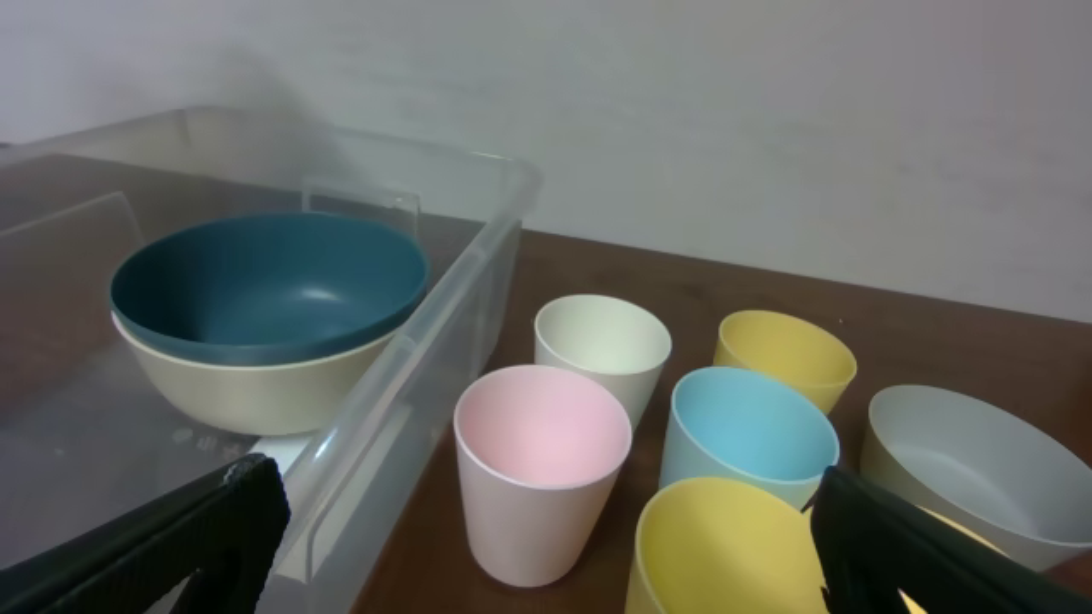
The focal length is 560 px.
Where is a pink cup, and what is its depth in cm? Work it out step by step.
Location: (543, 434)
Edge pixels: (479, 565), (568, 371)
Span in pixels = √((568 - 479)² + (565 - 371)²) = 213 px
Actual span ≈ 10.0 cm
Depth = focal length × actual span / span in pixels = 560 × 10.0 / 213 = 26.3 cm
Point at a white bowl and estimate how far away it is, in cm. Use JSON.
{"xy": [278, 399], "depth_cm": 27.6}
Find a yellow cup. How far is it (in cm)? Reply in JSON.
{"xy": [772, 343], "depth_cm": 35.2}
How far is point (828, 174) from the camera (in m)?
0.555
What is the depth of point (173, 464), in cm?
29.2
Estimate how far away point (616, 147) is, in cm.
57.4
